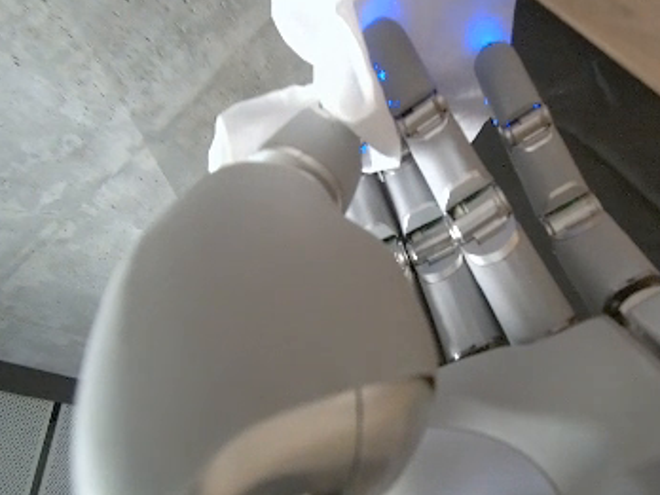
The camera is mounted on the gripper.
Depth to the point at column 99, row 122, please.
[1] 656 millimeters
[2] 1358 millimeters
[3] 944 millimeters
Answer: [3]
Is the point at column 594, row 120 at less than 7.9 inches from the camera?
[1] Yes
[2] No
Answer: [2]
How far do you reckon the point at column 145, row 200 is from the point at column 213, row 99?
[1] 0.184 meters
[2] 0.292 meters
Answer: [2]
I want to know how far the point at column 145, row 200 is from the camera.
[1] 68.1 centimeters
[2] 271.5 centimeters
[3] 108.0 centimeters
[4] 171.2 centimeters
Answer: [3]
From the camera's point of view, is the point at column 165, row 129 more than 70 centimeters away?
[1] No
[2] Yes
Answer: [2]
